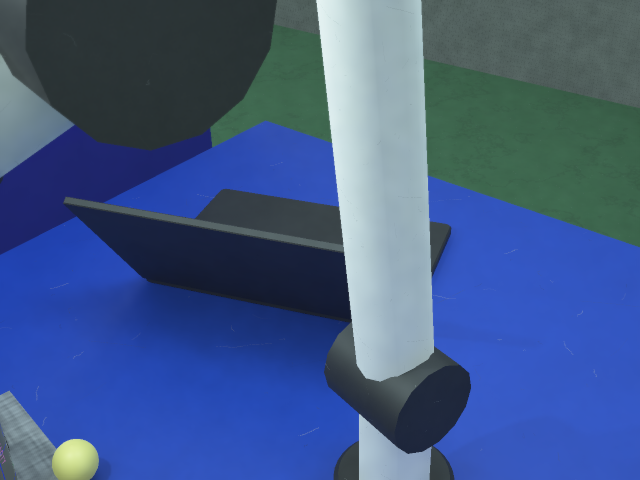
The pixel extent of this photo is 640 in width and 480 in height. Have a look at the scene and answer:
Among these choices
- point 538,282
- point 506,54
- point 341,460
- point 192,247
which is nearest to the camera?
point 341,460

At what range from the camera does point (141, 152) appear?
1411 millimetres

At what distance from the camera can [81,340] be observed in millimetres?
934

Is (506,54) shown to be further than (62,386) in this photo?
Yes

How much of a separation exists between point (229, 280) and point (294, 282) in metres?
0.09

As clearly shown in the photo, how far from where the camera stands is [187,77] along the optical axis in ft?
0.82

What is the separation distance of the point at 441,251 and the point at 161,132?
819 millimetres

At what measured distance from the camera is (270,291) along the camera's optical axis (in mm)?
926

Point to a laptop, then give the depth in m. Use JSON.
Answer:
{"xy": [241, 250], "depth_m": 0.826}

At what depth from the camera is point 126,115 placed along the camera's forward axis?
0.795 ft

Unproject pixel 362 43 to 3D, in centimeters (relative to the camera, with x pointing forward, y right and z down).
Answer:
(47.1, 2.3, -10.8)

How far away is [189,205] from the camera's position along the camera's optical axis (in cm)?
117.4

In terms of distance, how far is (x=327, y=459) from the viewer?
30.75 inches

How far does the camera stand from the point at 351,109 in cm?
49.9

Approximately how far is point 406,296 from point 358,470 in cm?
21.4

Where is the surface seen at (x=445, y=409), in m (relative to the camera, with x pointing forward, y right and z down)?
(0.645, 0.094, 0.127)

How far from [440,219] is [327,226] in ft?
0.50

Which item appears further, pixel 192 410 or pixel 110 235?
pixel 110 235
